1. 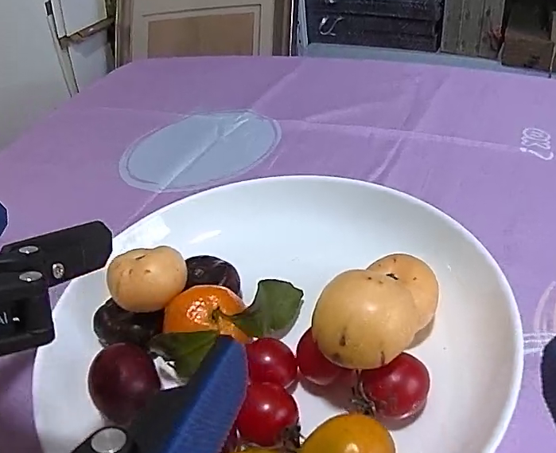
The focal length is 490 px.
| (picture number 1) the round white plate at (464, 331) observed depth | 9.3in |
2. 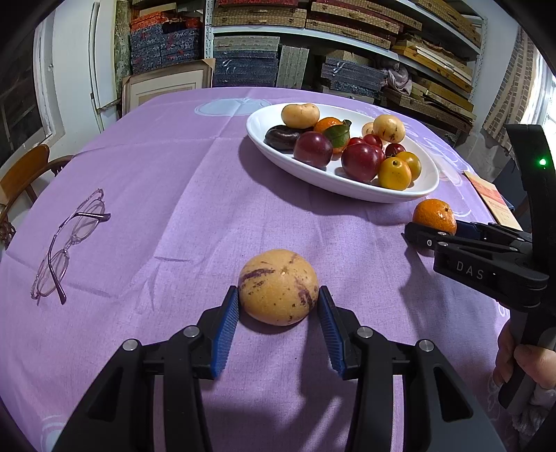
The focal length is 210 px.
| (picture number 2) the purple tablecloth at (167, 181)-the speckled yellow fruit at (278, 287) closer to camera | the speckled yellow fruit |
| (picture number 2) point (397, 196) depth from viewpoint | 6.3in |
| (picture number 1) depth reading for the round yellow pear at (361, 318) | 7.6in |
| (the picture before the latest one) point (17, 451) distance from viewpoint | 9.3in |
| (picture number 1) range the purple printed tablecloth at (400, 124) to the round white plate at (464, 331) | 10.9in |
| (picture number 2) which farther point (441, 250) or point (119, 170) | point (119, 170) |
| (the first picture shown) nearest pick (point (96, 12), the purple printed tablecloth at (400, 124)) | the purple printed tablecloth at (400, 124) |
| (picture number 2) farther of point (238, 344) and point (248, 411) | point (238, 344) |
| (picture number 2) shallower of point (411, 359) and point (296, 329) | point (411, 359) |
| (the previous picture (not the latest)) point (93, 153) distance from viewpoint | 20.3in |
